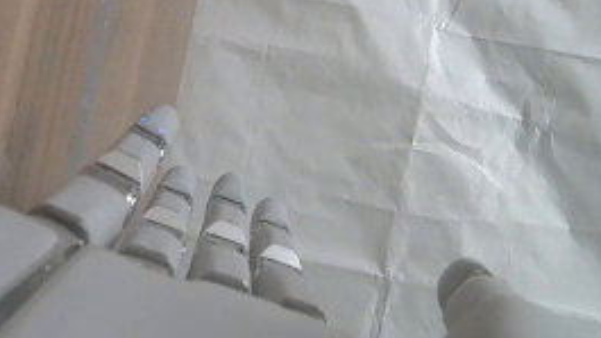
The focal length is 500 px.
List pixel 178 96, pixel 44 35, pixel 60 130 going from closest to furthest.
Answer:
pixel 44 35 < pixel 60 130 < pixel 178 96

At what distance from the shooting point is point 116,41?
29.1 cm

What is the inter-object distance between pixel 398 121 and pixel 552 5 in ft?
0.610

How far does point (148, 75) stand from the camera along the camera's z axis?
38.3cm

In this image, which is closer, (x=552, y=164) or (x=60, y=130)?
(x=60, y=130)

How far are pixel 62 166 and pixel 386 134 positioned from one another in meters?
0.357

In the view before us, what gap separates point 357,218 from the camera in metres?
0.539

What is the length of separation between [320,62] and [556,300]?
0.342 meters

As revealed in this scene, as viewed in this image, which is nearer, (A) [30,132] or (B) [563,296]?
(A) [30,132]

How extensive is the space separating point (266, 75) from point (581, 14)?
0.320 m

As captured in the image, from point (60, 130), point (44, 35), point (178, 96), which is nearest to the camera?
point (44, 35)

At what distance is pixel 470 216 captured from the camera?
545mm

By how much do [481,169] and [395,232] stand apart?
108 millimetres

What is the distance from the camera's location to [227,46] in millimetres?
526

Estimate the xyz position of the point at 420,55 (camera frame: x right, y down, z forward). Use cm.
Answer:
(12.2, -10.8, 53.2)

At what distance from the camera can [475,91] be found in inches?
21.24

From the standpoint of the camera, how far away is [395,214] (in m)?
0.540

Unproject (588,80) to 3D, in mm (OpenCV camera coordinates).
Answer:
(288, -83, 534)

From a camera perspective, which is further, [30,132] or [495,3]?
[495,3]

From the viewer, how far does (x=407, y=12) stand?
53.0 cm

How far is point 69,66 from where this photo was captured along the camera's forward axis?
0.230m

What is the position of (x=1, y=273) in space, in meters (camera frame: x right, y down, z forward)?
(-0.039, 0.013, 0.062)

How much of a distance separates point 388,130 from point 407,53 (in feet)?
0.248
